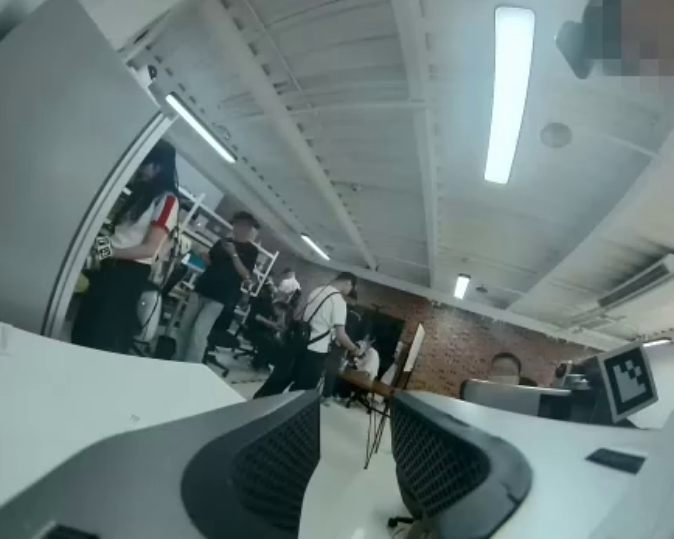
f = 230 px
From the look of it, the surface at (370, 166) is 2.63m from the camera.
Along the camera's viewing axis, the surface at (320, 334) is 1.99m out.
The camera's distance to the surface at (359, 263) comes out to 5.63m.
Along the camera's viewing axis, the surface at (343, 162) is 2.76m out.
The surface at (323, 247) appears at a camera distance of 5.71m.
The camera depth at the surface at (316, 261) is 5.85m.
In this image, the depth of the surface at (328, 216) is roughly 4.40m.
